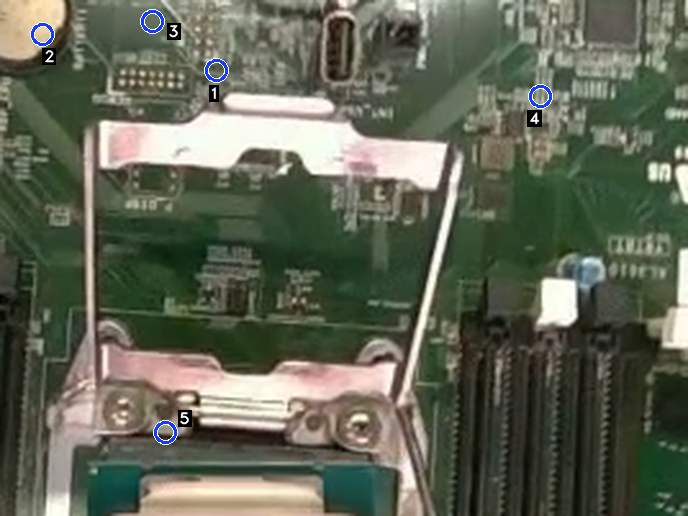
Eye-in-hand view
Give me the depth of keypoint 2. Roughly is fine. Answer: Roughly 8 in.
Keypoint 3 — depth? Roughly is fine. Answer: It's about 8 in away.
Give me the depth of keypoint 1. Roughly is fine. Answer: The camera is 8 in from keypoint 1.
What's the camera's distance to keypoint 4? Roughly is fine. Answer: It's roughly 9 in from the lens.
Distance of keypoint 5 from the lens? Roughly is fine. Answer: Keypoint 5 sits about 8 in away.
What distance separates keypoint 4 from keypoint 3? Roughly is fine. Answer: It comes to 3 in.
